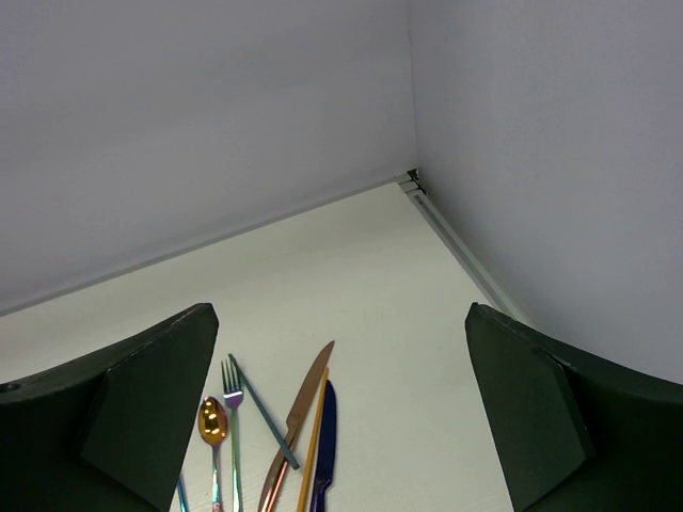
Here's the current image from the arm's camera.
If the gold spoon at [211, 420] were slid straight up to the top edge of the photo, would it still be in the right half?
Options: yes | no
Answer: no
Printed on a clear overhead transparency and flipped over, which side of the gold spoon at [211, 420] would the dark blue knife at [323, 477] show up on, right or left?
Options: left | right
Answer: left
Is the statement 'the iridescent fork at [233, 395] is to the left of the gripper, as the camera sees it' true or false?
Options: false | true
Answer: true
